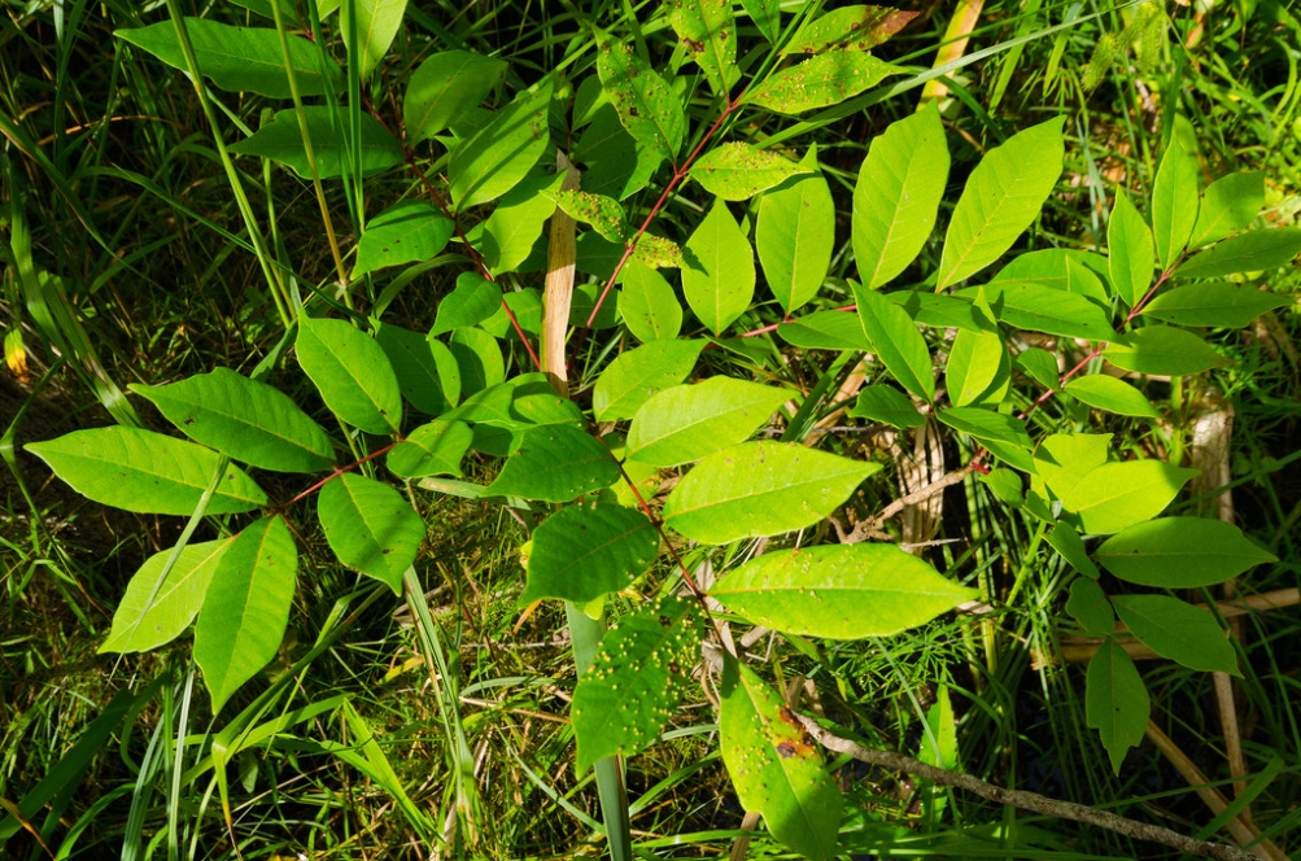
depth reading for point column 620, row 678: 0.369 m
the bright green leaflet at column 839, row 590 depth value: 0.372 m
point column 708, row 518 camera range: 0.390 m
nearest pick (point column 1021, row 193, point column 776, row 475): Point column 776, row 475
